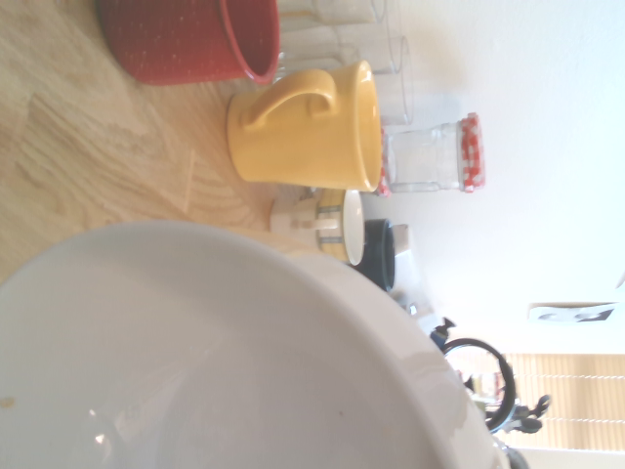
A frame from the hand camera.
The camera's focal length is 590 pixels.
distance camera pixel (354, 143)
approximately 44.2 centimeters

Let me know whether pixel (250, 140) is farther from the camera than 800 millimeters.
no

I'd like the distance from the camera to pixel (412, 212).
approximately 85.1 centimeters

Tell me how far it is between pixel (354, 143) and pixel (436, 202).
approximately 41.3 centimeters

